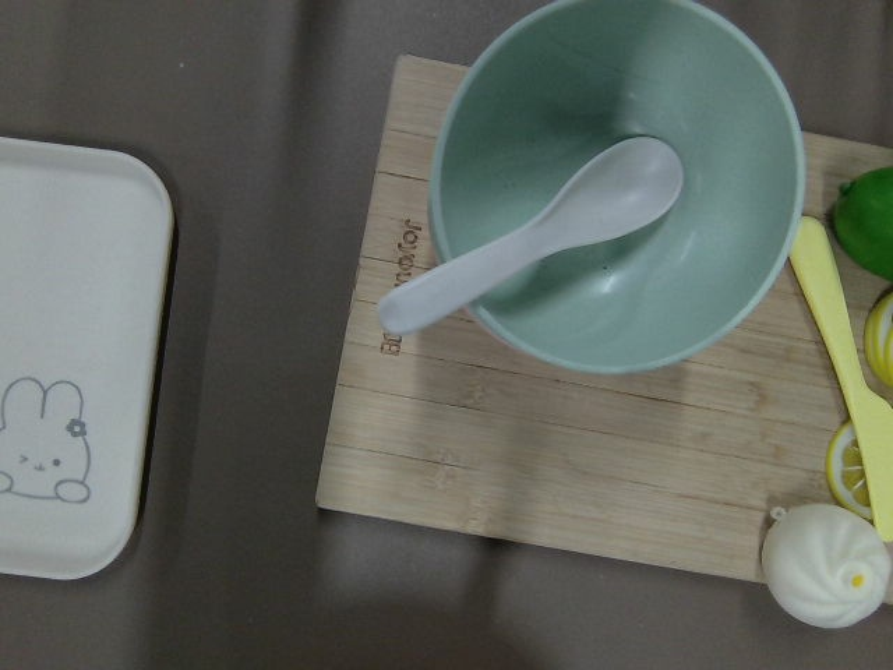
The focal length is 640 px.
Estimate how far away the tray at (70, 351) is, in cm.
33.3
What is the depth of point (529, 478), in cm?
33.3
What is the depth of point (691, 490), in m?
0.335
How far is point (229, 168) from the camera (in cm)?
34.2
